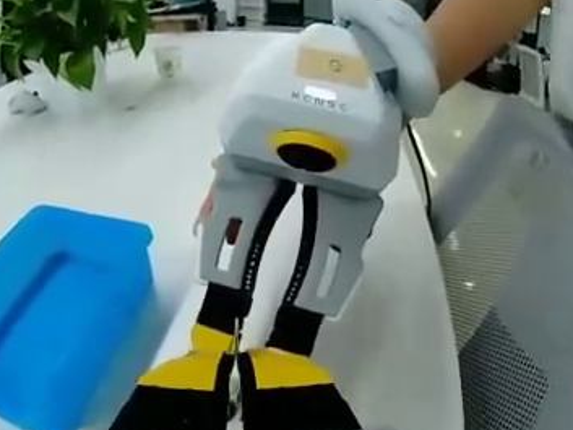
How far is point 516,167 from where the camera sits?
26.9cm

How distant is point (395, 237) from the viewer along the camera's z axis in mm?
327

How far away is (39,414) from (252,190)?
16.2 cm

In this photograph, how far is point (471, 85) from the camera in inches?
177.39

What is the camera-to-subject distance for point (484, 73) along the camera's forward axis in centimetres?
429.9

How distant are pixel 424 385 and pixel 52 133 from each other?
63.0 centimetres

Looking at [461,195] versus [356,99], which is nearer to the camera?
[356,99]

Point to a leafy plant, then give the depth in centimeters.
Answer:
(72, 7), 37.2 centimeters

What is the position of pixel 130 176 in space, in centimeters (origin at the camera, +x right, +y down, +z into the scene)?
(-18.9, -4.7, 38.4)

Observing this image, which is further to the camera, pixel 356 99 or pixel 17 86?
pixel 17 86

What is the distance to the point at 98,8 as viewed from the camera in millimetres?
428

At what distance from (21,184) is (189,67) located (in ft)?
2.087

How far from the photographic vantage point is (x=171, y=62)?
68.6 cm

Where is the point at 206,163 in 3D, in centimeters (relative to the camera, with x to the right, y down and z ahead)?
(-10.0, -6.6, 42.0)

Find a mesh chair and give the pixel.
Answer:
(565, 325)

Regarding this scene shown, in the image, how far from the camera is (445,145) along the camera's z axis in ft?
8.257

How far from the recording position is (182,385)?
83 millimetres

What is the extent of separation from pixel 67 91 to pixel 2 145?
197 millimetres

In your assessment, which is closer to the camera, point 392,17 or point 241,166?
point 392,17
